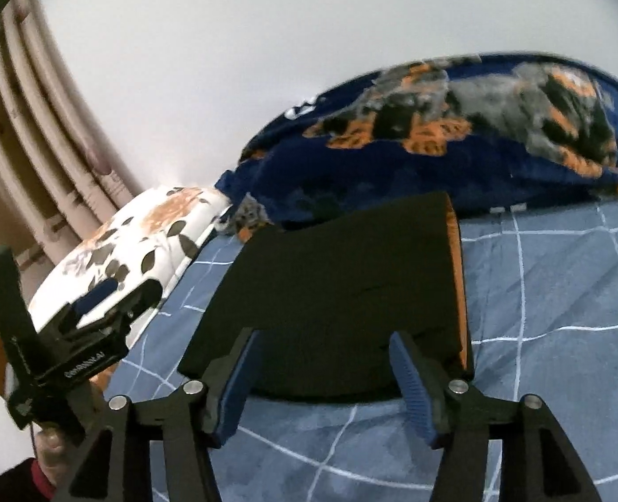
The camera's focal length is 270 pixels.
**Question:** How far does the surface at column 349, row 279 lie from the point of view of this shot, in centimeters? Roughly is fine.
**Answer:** 24

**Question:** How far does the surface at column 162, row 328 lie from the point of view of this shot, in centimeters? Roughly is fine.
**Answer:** 39

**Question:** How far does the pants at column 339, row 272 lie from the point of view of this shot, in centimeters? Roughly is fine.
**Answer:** 26

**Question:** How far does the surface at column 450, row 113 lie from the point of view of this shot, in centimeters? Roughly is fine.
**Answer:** 25

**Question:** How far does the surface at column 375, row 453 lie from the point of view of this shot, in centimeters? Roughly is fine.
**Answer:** 15

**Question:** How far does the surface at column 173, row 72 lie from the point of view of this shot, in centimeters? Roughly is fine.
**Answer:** 49

